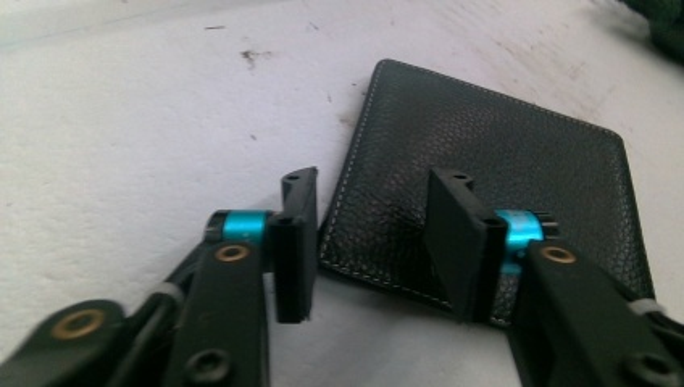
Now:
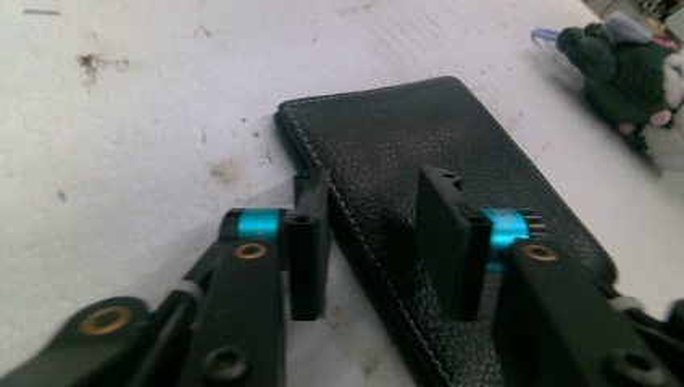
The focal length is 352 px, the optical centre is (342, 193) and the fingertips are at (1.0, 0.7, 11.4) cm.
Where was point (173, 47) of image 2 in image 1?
[295, 40]
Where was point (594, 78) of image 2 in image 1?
[659, 20]
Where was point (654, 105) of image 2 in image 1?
out of view
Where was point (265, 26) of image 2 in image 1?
[354, 17]
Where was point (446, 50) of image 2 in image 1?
[503, 18]
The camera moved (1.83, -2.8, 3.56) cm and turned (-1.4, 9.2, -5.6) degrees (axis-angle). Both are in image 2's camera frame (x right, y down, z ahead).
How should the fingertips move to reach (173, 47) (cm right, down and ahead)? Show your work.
Match in image 1: (295, 40)
Lens distortion: small
With the camera's turn undone = (295, 40) rotated by (1.4, -9.2, 5.6) degrees = (251, 18)
Shift in x = 251 - 173 = 78 px
Pixels from centre = 251 - 342 = -91 px
Depth = (focal length · move right - pixels from centre · move ahead) / shift = (352 · 1.83 - (-91) · 3.56) / 78 = (644.16 - (-323.96)) / 78 = 968.12 / 78 = 12.4 cm
Right of the camera = (x - centre x) · depth / focal length = (173 - 342) · 12.4 / 352 = -6.0 cm
Down from the camera = (y - centre y) · depth / focal length = (47 - 193) · 12.4 / 352 = -5.1 cm
From the fingertips = (right, down, depth) - fingertips = (-6.0, -5.1, 12.4) - (1.0, 0.7, 11.4) = (-7.0, -5.8, 1.0) cm
Is that point where the fingertips would close? no
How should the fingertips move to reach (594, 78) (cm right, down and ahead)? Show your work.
Match in image 1: (659, 20)
Lens distortion: small
With the camera's turn undone = (659, 20) rotated by (1.4, -9.2, 5.6) degrees = (585, 57)
Shift in y = 57 - 78 = -21 px
Pixels from centre = 57 - 193 = -136 px
Depth = (focal length · move down - pixels from centre · move ahead) / shift = (352 · (-2.8) - (-136) · 3.56) / (-21) = (-985.6 - (-484.16)) / (-21) = -501.44 / (-21) = 23.9 cm
Right of the camera ≈ 17.4 cm
Down from the camera ≈ -8.0 cm
From the fingertips = (right, down, depth) - fingertips = (17.4, -8.0, 23.9) - (1.0, 0.7, 11.4) = (16.4, -8.7, 12.5) cm
Is that point where the fingertips would close? no
